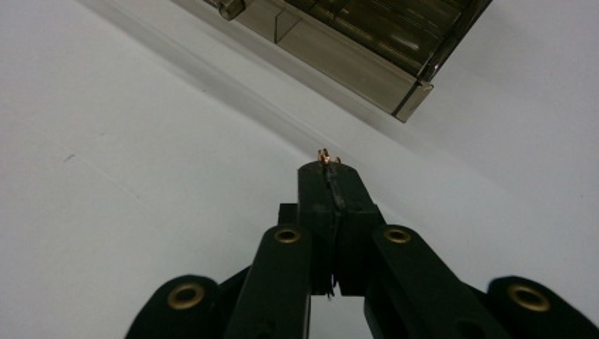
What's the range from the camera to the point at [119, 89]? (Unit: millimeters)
177

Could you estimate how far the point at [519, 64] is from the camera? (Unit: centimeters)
23.1

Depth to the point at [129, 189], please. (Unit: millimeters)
153

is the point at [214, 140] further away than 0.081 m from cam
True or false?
true

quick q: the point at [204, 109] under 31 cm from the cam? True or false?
true

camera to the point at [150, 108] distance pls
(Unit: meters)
0.174

